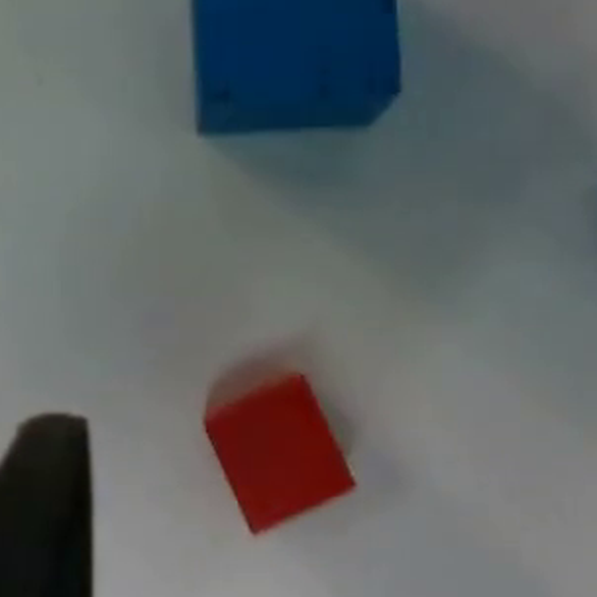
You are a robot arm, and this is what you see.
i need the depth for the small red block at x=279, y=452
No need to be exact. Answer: Approximately 295 millimeters.
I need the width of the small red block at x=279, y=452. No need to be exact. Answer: 27 millimeters wide.
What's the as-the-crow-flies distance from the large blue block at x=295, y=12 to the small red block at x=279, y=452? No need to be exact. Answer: It's about 108 millimeters.
